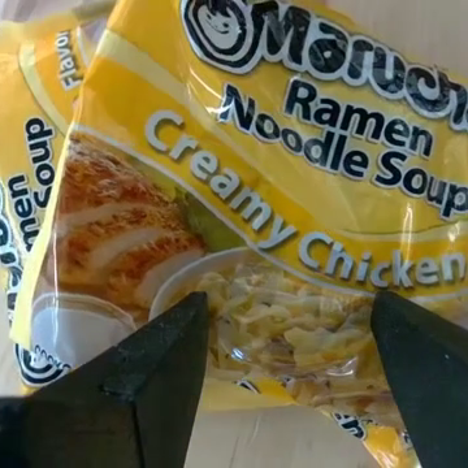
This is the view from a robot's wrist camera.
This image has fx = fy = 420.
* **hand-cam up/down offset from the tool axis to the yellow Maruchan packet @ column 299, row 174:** up 38 mm
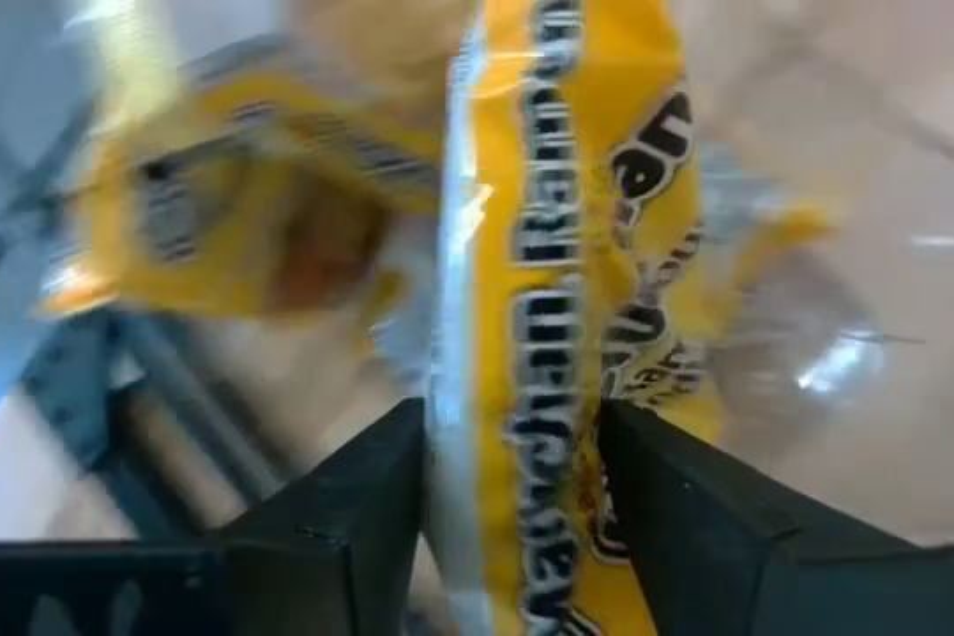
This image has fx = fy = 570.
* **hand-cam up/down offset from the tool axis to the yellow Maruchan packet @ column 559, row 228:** up 40 mm
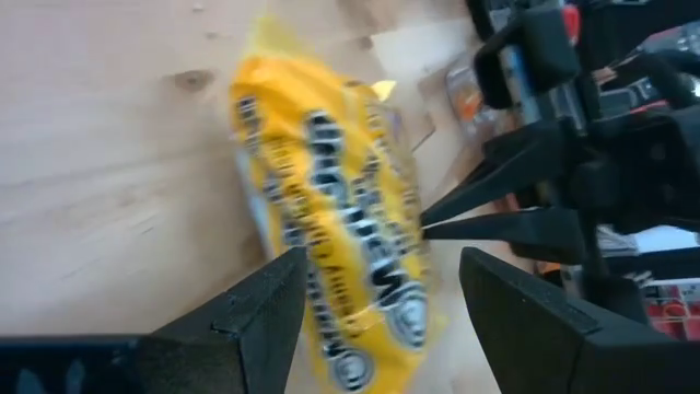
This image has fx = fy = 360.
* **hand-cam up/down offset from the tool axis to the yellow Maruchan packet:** up 11 mm
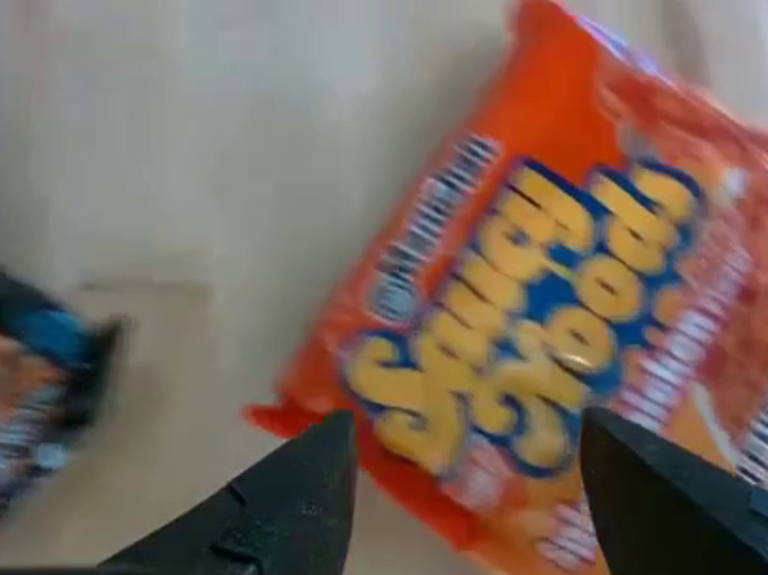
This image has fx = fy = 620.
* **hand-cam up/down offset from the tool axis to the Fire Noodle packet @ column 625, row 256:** up 26 mm
